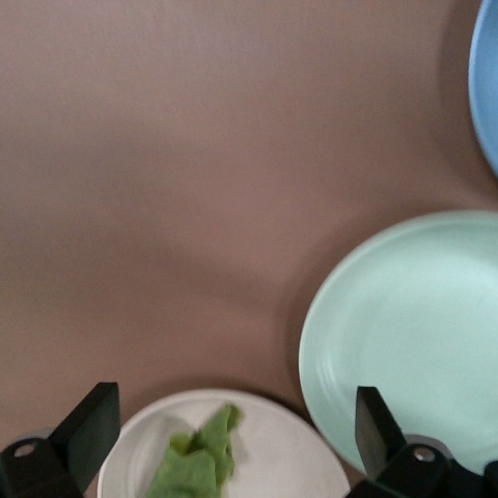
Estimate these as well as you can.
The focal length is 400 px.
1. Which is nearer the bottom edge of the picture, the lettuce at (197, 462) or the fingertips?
the lettuce at (197, 462)
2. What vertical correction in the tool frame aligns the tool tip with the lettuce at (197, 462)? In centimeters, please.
down 11.0
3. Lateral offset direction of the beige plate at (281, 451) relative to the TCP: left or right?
right
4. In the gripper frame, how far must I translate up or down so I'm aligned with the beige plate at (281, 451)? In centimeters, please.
down 10.3
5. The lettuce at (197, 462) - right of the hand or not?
no
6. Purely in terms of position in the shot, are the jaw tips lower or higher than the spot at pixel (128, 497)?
higher
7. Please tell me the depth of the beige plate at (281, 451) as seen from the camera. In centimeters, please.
30.9
